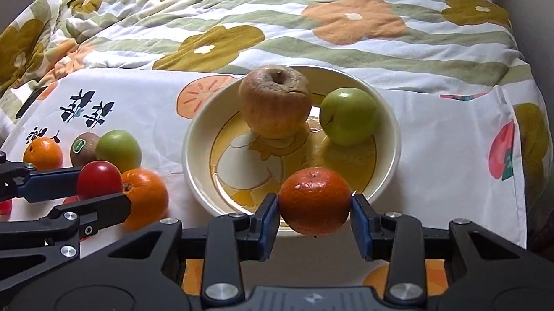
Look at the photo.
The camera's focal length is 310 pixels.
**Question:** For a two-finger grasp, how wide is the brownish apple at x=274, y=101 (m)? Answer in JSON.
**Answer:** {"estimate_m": 0.066}

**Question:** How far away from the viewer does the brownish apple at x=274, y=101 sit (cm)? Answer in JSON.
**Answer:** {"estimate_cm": 27.0}

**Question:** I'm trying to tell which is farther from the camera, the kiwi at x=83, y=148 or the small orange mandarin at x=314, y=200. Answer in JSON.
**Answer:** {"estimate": "kiwi"}

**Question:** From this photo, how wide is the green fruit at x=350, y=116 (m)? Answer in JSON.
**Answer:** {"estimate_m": 0.056}

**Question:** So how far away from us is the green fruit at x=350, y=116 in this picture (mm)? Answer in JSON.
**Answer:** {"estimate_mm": 276}

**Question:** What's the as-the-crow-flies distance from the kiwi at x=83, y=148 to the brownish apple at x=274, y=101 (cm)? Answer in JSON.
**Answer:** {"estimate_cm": 22.7}

